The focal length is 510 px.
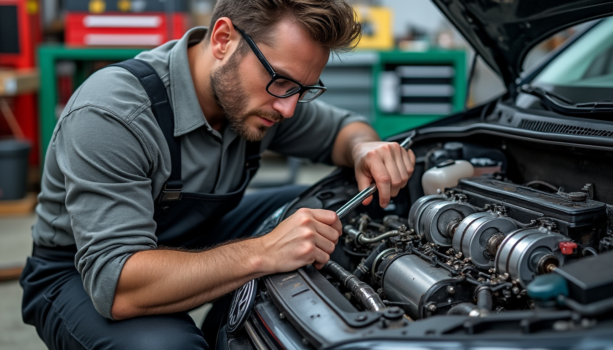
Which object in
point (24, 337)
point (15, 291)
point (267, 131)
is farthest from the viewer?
point (15, 291)

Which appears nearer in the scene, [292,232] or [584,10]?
[292,232]

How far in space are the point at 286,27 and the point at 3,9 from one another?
13.4 feet

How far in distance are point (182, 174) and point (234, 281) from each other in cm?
44

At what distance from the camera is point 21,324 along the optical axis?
95.3 inches

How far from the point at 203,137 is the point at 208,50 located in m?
0.27

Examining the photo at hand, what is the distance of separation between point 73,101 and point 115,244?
1.50 feet

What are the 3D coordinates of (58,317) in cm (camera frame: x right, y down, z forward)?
(-69, 40, 144)

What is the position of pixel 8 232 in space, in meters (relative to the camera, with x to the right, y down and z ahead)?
(-2.12, 0.41, 3.66)

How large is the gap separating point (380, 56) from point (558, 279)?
3831mm

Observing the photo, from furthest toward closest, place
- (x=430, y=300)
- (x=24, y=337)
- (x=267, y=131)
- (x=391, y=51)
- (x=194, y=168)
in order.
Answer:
(x=391, y=51)
(x=24, y=337)
(x=267, y=131)
(x=194, y=168)
(x=430, y=300)

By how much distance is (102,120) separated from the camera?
1.31 meters

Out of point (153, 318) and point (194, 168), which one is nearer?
point (153, 318)

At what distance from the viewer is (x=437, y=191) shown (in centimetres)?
151

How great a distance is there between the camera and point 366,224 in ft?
5.20

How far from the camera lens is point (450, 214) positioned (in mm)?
1311

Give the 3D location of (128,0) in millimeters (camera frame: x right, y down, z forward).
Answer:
(-1483, -1452, 4277)

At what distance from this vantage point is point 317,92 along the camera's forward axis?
5.24 ft

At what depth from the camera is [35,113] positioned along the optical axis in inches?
192

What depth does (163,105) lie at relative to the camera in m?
1.46

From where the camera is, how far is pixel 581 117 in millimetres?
1418

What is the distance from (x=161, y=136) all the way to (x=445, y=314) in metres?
0.87
